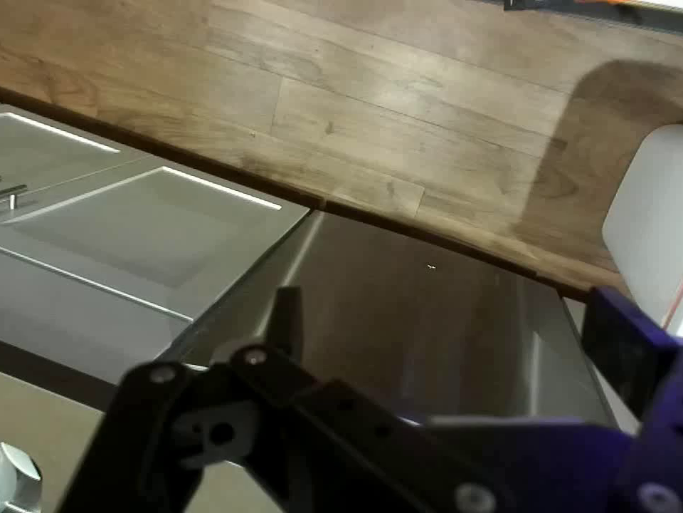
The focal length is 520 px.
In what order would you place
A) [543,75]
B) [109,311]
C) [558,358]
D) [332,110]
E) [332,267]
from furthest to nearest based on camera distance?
[332,110], [543,75], [332,267], [558,358], [109,311]

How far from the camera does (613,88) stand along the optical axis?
1.16 m

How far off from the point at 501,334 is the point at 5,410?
0.78m

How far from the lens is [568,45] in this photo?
1.15m

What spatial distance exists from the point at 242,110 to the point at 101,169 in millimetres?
384

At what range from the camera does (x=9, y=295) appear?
2.197 ft

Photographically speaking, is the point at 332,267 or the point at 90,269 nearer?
the point at 90,269

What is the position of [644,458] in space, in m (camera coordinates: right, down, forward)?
(0.045, 0.030, 0.077)

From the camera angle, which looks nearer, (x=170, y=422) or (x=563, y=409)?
(x=170, y=422)

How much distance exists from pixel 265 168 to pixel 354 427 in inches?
53.61

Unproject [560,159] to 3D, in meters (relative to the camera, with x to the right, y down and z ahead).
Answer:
(0.520, -0.229, 1.231)

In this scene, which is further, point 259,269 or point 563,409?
point 259,269

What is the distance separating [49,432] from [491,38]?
112.4 centimetres

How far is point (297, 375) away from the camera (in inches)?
4.28

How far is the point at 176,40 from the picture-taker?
1338 mm

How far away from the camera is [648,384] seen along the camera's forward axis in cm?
12.7

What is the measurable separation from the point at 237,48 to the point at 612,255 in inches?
40.14

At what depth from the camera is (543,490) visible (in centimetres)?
8.1

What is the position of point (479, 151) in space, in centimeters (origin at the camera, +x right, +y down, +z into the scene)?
(33.7, -25.6, 126.7)

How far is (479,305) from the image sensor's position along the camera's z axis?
1067 millimetres

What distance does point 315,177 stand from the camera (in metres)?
1.38

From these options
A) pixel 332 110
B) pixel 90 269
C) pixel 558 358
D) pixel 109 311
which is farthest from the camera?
pixel 332 110

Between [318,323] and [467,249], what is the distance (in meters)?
0.65
